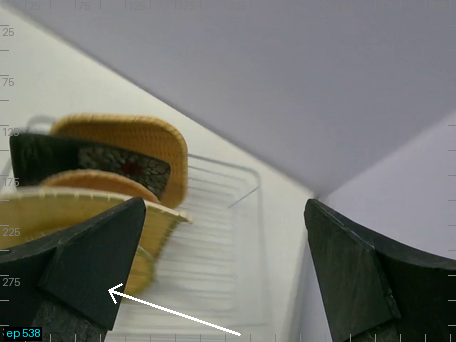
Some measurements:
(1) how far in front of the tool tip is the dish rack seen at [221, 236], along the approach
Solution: approx. 18.0cm
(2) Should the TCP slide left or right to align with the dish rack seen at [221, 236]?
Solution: left
